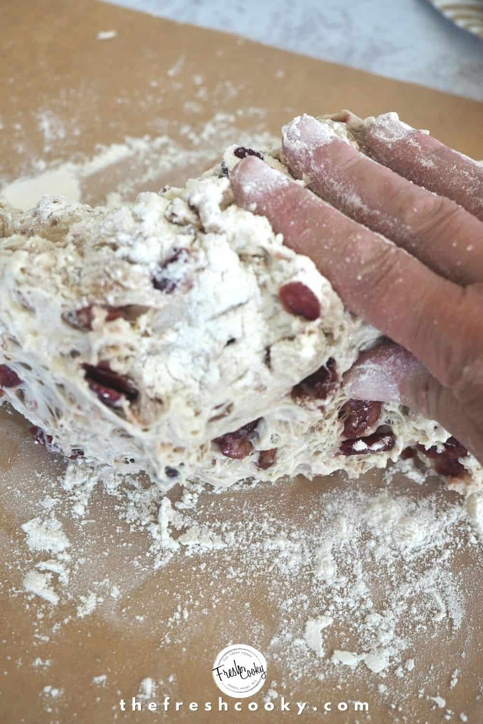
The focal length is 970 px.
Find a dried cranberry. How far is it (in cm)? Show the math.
Pixel: (88, 315)
Edges: (63, 318), (126, 311)
Span in pixels = √((126 − 63)² + (318 − 311)²) = 63 px
Real span ≈ 1.8 cm
Distance from the camera = focal length × real span ÷ span in pixels = 970 × 1.8 ÷ 63 = 27.7 cm
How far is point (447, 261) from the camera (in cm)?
28.2
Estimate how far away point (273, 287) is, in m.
0.281
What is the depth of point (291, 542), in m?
0.339
